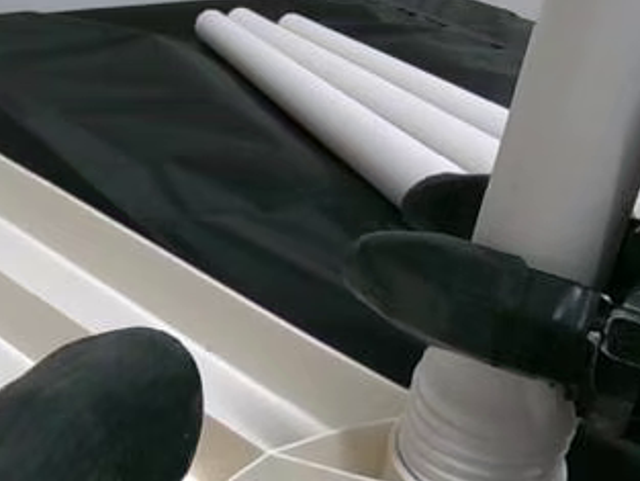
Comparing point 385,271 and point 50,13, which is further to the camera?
point 50,13

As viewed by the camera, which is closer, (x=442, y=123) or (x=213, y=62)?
(x=442, y=123)

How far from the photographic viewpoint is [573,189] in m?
0.197

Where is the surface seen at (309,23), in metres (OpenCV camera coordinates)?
(-0.006, -0.142, 0.552)

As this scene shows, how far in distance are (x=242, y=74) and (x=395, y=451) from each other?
319mm

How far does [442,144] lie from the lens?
0.415 metres

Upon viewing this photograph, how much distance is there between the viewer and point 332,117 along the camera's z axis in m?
0.437

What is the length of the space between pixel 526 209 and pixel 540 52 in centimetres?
3.8

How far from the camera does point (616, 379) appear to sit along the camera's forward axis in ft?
0.595

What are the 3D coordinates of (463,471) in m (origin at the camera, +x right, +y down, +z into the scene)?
(0.039, 0.062, 0.213)

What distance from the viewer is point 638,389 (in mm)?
182

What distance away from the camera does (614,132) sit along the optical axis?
7.49 inches

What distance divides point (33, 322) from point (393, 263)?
0.441 feet

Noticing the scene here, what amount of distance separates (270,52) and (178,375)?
424 mm

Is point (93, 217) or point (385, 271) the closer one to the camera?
point (385, 271)

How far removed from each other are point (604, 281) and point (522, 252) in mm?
23

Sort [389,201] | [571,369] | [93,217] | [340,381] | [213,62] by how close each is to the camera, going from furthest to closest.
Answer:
[213,62] → [389,201] → [93,217] → [340,381] → [571,369]

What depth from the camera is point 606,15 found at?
182 mm

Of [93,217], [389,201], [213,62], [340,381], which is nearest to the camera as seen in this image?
[340,381]

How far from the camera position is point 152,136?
422 millimetres

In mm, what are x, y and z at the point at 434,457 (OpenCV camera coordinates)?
(32, 59, 218)

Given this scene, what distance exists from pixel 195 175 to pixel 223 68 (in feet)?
0.425

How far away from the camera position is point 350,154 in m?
0.421
